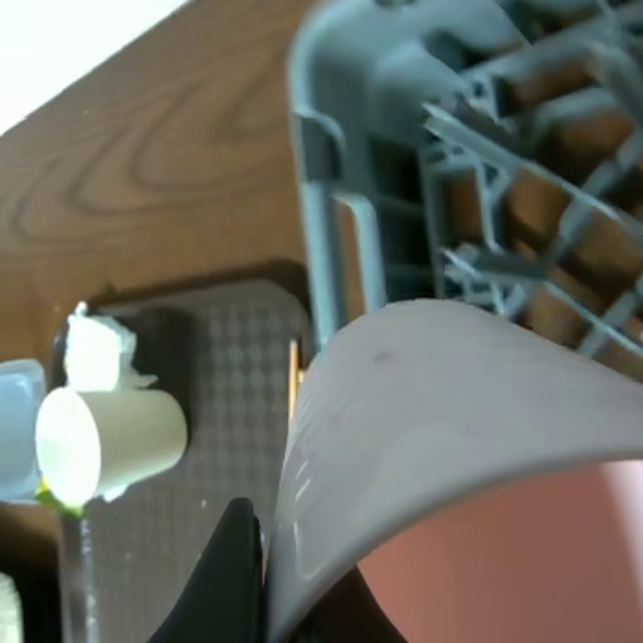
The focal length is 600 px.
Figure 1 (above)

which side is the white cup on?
left
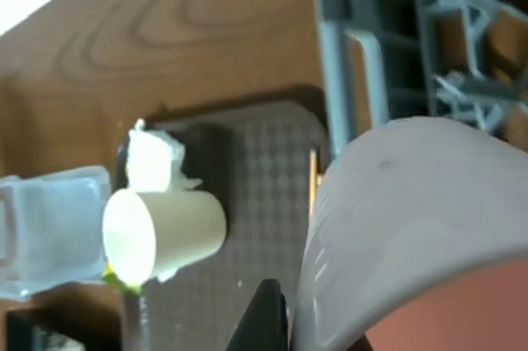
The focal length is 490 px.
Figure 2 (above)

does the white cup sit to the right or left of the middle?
left
